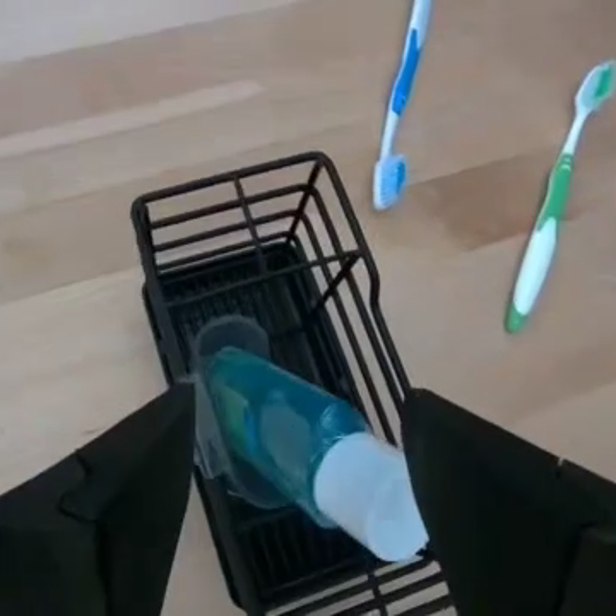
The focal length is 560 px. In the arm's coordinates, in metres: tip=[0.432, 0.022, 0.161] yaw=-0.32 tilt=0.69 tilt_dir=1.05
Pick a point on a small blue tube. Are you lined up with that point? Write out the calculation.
Small blue tube: at (267, 430)
Spot straight below the gripper: (251, 438)
Error right in the picture ≈ 0.005 m
Error up in the picture ≈ 0.002 m
Picture right, in the arm's axes = (cos(yaw), sin(yaw)) = (cos(-0.32), sin(-0.32)) = (0.949, -0.315)
Picture up, in the arm's axes = (-sin(yaw), cos(yaw)) = (0.315, 0.949)
Move = error right × picture right + error up × picture up = 0.005 × (0.949, -0.315) + 0.002 × (0.315, 0.949) = (0.005, 0.000) m
Target = tip + move = (0.432, 0.022) + (0.005, 0.000) = (0.437, 0.022) m
Length of the move = √(0.005² + 0.000²) = 0.005 m
Lined up (within 0.02 m)? 0.005 < 0.02, so yes
